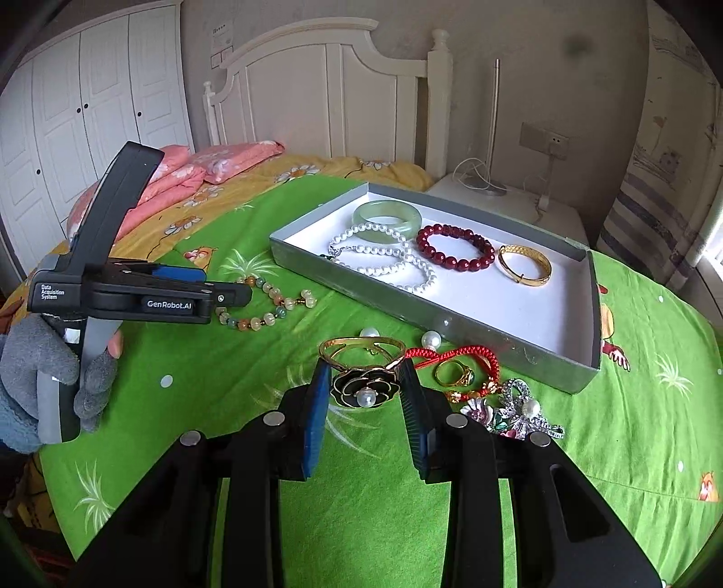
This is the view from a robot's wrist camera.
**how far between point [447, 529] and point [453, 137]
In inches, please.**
About 43in apart.

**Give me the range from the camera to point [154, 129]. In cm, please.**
Estimated at 133cm.

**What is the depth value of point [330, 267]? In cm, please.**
It's roughly 22cm from the lens.

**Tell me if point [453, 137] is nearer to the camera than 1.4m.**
Yes.

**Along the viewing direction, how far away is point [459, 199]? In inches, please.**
Roughly 29in from the viewpoint.

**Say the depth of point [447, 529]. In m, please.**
The camera is 0.10m from point [447, 529].

